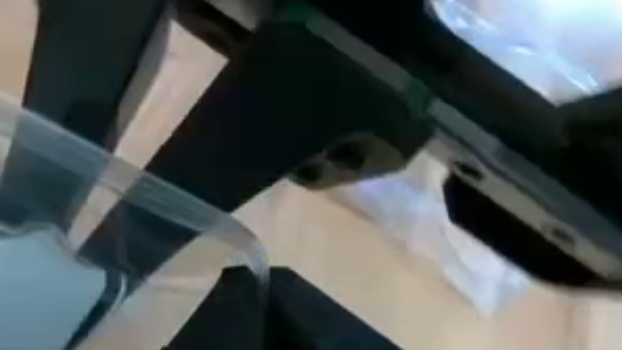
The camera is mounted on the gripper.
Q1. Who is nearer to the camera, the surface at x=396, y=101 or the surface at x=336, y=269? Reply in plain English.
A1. The surface at x=396, y=101 is the nearer one.

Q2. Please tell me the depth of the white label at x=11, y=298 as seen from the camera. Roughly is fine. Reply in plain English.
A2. That's 10 cm.

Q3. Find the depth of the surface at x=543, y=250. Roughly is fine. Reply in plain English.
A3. 15 cm from the camera.

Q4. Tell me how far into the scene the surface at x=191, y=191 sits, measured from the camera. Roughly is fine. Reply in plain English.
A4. Around 11 cm.

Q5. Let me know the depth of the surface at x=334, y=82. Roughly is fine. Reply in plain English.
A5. Its depth is about 10 cm.

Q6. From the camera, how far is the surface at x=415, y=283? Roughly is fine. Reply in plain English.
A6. Close to 31 cm.

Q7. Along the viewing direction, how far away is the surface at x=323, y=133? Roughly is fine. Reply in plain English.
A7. About 10 cm.

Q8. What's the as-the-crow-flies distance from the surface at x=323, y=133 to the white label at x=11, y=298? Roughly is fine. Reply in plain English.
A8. 5 cm

